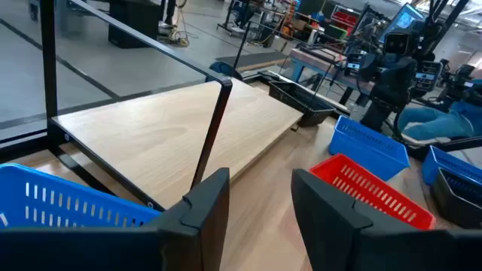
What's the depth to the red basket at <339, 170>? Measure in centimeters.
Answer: 40
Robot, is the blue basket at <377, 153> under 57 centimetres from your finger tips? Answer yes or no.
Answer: yes
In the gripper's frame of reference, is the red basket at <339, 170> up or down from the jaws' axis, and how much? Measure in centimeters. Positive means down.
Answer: 13
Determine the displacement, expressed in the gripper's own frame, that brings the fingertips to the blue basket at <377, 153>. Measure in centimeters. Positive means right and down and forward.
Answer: 25, 13, 34
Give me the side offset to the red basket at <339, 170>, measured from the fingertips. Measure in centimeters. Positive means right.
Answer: 15
